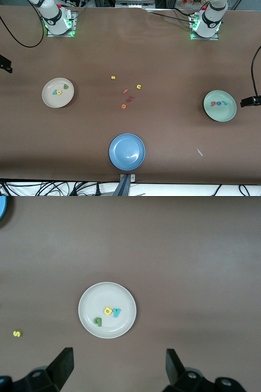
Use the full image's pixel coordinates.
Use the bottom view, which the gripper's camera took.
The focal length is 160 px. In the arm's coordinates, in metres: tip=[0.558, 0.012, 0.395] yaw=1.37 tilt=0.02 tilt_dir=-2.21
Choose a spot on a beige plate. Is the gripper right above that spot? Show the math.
Beige plate: pixel (108, 294)
Spot straight below the gripper: (129, 299)
Gap right in the picture ≈ -0.073 m
Gap up in the picture ≈ 0.019 m
Picture right, in the arm's axes = (cos(yaw), sin(yaw)) = (cos(1.37), sin(1.37)) = (0.199, 0.980)
Picture up, in the arm's axes = (-sin(yaw), cos(yaw)) = (-0.980, 0.199)
Move = gap right × picture right + gap up × picture up = -0.073 × (0.199, 0.980) + 0.019 × (-0.980, 0.199) = (-0.033, -0.068) m
Goal = tip + move = (0.558, 0.012) + (-0.033, -0.068) = (0.525, -0.056) m
Length of the move = √((-0.033)² + (-0.068)²) = 0.076 m
Lined up (within 0.02 m)? 0.076 ≥ 0.02, so no
